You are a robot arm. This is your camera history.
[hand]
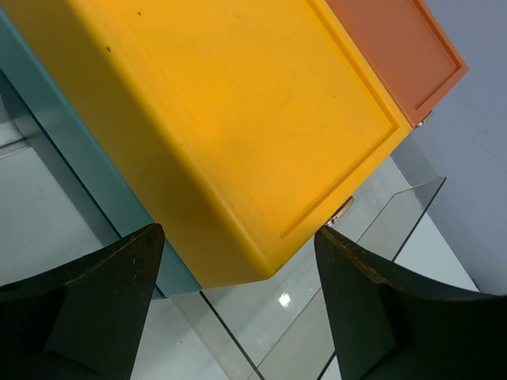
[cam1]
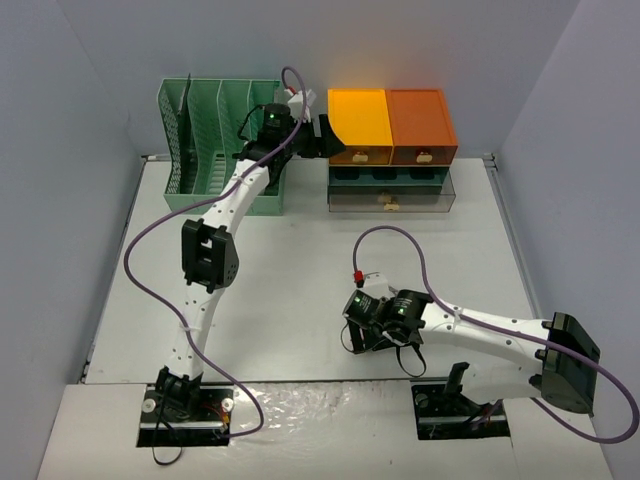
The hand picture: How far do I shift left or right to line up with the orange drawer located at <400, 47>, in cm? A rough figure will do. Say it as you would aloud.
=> Right thirteen centimetres.
